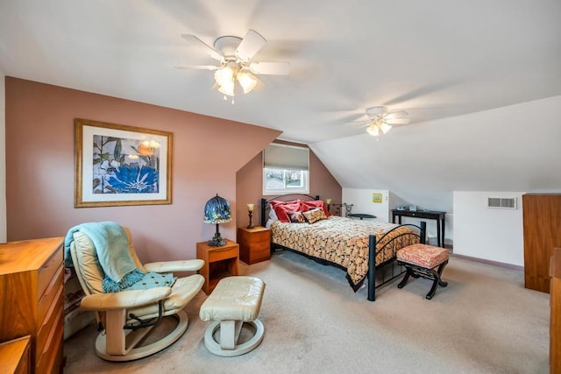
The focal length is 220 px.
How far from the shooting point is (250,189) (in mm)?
4500

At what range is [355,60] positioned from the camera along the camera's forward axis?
5.92ft

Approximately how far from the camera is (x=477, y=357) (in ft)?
6.18

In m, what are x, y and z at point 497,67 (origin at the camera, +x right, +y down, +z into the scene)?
(1.81, -1.00, 1.86)

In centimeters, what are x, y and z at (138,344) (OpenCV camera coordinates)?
(-128, 142, 200)

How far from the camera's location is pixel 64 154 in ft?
7.72

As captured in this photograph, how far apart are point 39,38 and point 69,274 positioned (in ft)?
6.37

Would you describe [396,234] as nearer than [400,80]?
No

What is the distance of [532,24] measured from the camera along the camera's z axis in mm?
1374

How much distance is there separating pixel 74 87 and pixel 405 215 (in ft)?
19.9

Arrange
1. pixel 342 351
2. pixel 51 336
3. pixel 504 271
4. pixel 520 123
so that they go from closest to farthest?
pixel 51 336, pixel 342 351, pixel 520 123, pixel 504 271

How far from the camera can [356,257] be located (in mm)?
2922

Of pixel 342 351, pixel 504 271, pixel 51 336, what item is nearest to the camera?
pixel 51 336

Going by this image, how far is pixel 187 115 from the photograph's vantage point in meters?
3.13

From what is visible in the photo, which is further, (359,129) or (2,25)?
(359,129)

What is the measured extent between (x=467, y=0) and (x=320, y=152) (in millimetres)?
4286

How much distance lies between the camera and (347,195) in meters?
6.35

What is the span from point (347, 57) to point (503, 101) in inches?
86.3

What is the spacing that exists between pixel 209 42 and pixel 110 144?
185 cm

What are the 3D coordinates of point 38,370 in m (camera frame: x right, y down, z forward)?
(-1.21, 0.91, 1.11)

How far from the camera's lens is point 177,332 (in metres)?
2.13

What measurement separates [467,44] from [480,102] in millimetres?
1475

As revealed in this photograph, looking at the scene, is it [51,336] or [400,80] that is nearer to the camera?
[51,336]
